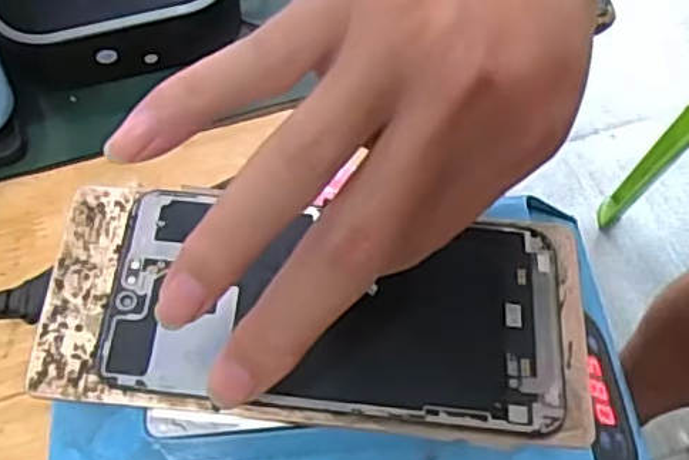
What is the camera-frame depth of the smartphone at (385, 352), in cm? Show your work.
Opposite edges: (112, 290), (562, 334)
Real size across the view: about 15.9 cm
Size in the image = sqrt((562 - 112)^2 + (334 - 290)^2) = 452 px
Focal length: about 800 px
Depth = focal length * real size / size in the image = 800 * 15.9 / 452 = 28.1 cm
